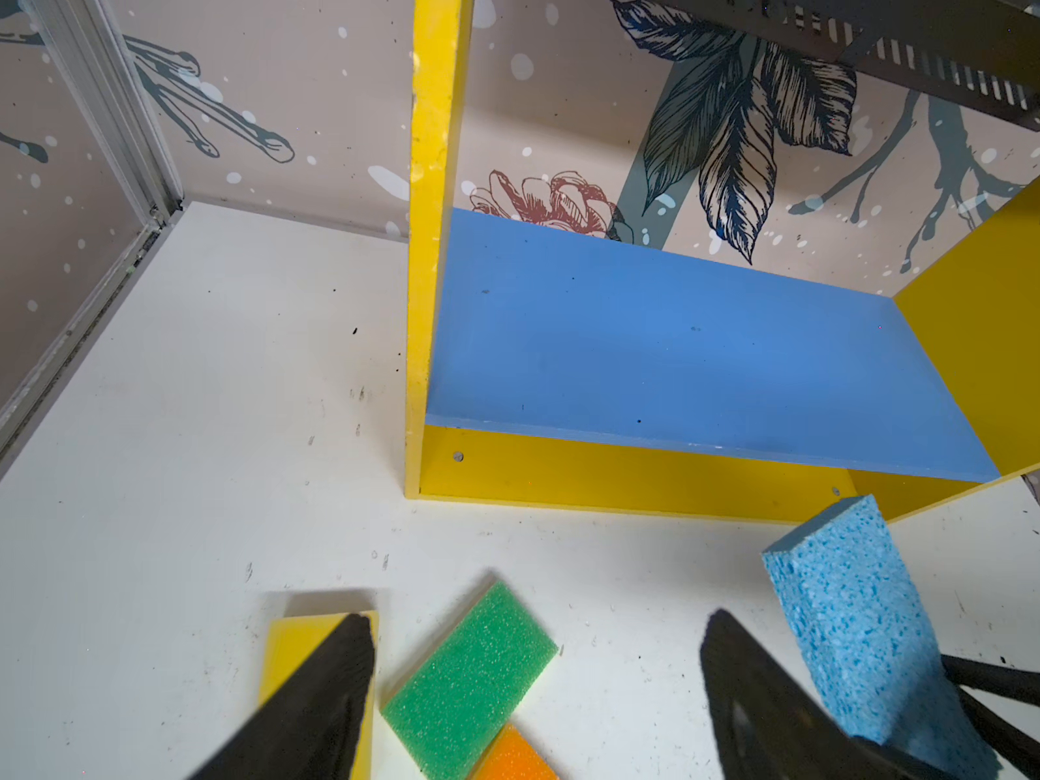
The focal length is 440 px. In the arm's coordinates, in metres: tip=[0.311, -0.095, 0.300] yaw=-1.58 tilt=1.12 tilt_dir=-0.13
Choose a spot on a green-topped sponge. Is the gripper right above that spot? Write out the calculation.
Green-topped sponge: pixel (447, 713)
Going straight down, the gripper lands at: (435, 698)
Error right in the image: about 0.010 m
Error up in the image: about -0.008 m
Image right, in the arm's axes = (cos(yaw), sin(yaw)) = (cos(-1.58), sin(-1.58)) = (-0.009, -1.000)
Image up, in the arm's axes = (-sin(yaw), cos(yaw)) = (1.000, -0.009)
Move = error right * image right + error up * image up = 0.010 * (-0.009, -1.000) + (-0.008) * (1.000, -0.009) = (-0.008, -0.010) m
Goal = tip + move = (0.311, -0.095) + (-0.008, -0.010) = (0.303, -0.105) m
Distance to move = sqrt((-0.008)^2 + (-0.010)^2) = 0.013 m
Lined up (within 0.02 m)? 0.013 < 0.02, so yes
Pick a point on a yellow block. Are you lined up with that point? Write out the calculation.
Yellow block: pixel (295, 634)
Going straight down, the gripper lands at: (435, 698)
Error right in the image: about -0.097 m
Error up in the image: about 0.032 m
Image right, in the arm's axes = (cos(yaw), sin(yaw)) = (cos(-1.58), sin(-1.58)) = (-0.009, -1.000)
Image up, in the arm's axes = (-sin(yaw), cos(yaw)) = (1.000, -0.009)
Move = error right * image right + error up * image up = -0.097 * (-0.009, -1.000) + 0.032 * (1.000, -0.009) = (0.033, 0.097) m
Goal = tip + move = (0.311, -0.095) + (0.033, 0.097) = (0.344, 0.002) m
Distance to move = sqrt(0.033^2 + 0.097^2) = 0.102 m
Lined up (within 0.02 m)? 0.102 >= 0.02, so no
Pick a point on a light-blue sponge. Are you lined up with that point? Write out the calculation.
Light-blue sponge: pixel (843, 585)
Going straight down, the gripper lands at: (435, 698)
Error right in the image: about 0.155 m
Error up in the image: about 0.029 m
Image right, in the arm's axes = (cos(yaw), sin(yaw)) = (cos(-1.58), sin(-1.58)) = (-0.009, -1.000)
Image up, in the arm's axes = (-sin(yaw), cos(yaw)) = (1.000, -0.009)
Move = error right * image right + error up * image up = 0.155 * (-0.009, -1.000) + 0.029 * (1.000, -0.009) = (0.028, -0.155) m
Goal = tip + move = (0.311, -0.095) + (0.028, -0.155) = (0.339, -0.250) m
Distance to move = sqrt(0.028^2 + (-0.155)^2) = 0.158 m
Lined up (within 0.02 m)? 0.158 >= 0.02, so no
